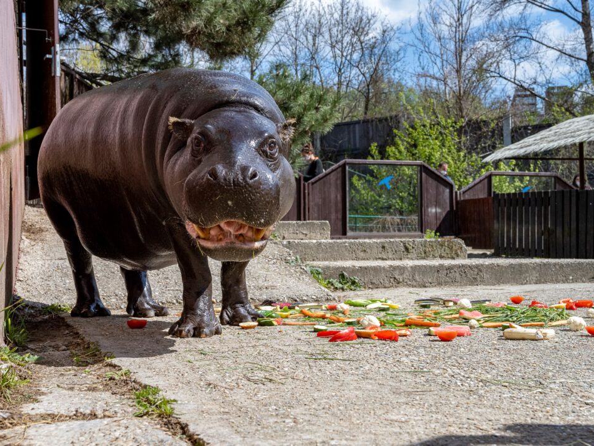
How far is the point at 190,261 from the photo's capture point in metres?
3.70

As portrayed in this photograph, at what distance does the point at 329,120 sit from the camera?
37.7ft

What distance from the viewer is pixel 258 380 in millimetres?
2609

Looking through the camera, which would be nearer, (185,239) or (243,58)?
(185,239)

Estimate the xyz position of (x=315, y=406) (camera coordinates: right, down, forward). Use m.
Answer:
(0.06, 0.58, 2.21)

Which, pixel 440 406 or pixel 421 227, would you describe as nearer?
pixel 440 406

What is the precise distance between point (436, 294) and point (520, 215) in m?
6.76

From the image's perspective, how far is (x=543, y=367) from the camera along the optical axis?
2875 millimetres

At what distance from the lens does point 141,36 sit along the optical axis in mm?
9940

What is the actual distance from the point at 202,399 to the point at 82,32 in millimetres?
8650

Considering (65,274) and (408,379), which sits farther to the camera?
(65,274)

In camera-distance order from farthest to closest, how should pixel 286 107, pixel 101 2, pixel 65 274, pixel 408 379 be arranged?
pixel 286 107, pixel 101 2, pixel 65 274, pixel 408 379

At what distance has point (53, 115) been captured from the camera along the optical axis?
682 centimetres

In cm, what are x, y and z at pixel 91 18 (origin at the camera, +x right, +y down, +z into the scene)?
(-289, -286, 981)

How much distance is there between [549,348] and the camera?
3373 millimetres

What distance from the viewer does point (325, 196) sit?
42.2 ft

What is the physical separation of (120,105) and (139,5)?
592 cm

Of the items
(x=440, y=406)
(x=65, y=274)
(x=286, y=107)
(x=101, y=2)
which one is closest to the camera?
(x=440, y=406)

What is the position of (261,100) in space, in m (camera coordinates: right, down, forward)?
(-0.19, -0.65, 3.69)

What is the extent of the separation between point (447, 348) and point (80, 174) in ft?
7.79

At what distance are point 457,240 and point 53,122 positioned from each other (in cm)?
506

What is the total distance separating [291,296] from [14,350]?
2.80m

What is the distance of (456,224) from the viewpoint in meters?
14.6
